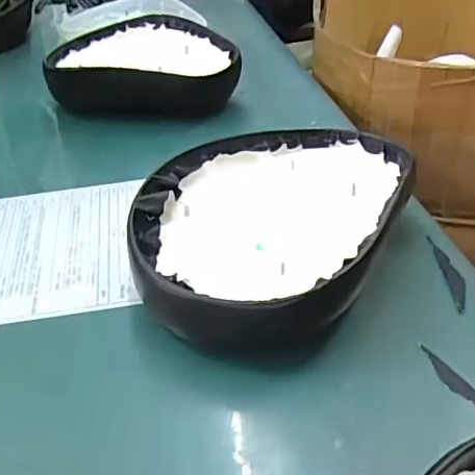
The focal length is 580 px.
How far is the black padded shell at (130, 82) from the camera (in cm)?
85.2
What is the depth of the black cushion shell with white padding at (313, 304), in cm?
53.8
